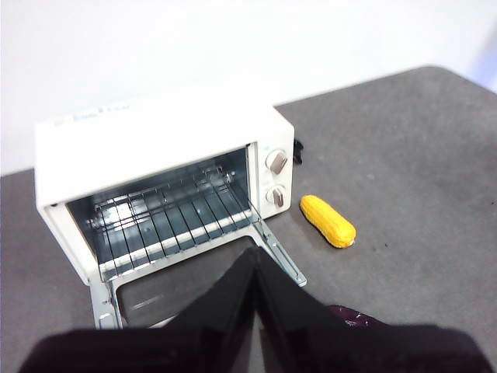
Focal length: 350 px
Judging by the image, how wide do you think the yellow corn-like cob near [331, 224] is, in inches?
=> About 1.7 inches.
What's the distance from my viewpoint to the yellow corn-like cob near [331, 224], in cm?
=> Close to 60.0 centimetres.
